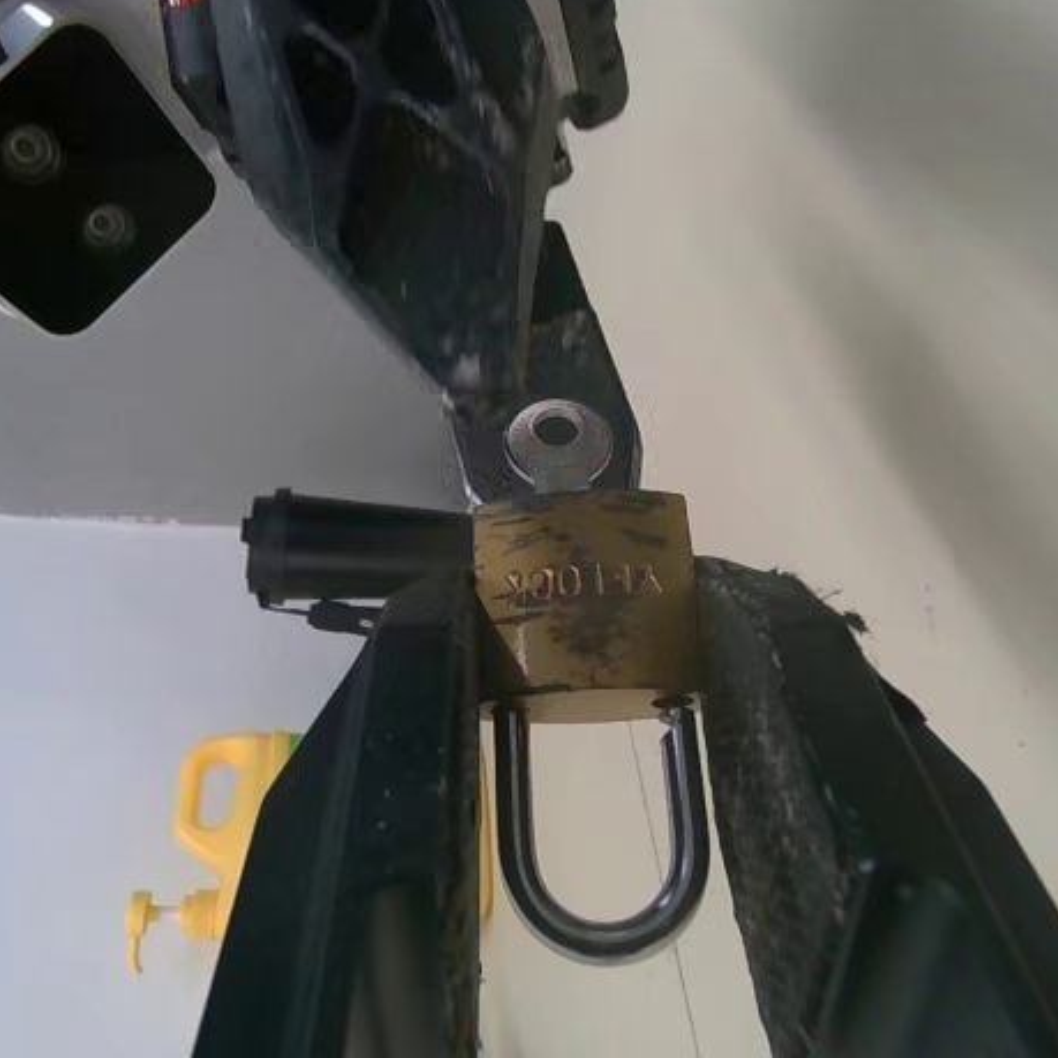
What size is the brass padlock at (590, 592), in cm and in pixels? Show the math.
Actual span ≈ 2.3 cm
Edge pixels: (478, 592), (694, 592)
Span in pixels = 694 - 478 = 216 px
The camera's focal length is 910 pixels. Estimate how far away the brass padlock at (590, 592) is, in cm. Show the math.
Depth = focal length × actual span / span in pixels = 910 × 2.3 / 216 = 9.7 cm
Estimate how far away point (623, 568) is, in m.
0.094
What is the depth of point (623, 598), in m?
0.093
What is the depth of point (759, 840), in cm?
7.5
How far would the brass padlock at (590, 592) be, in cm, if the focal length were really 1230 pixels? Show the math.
Depth = focal length × actual span / span in pixels = 1230 × 2.3 / 216 = 13.1 cm
